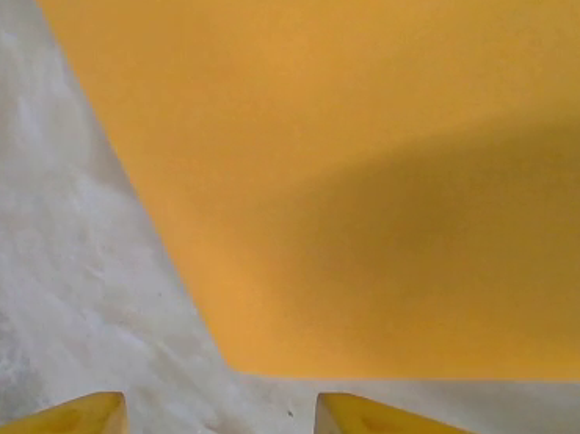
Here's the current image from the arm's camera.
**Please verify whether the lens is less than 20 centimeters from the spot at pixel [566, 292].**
Yep.

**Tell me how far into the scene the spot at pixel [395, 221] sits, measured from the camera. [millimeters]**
91 millimeters.

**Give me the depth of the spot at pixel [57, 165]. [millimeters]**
158 millimeters.

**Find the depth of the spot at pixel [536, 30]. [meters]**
0.066 meters.

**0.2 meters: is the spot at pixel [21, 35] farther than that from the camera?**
Nope.

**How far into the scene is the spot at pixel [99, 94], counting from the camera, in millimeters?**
127 millimeters.

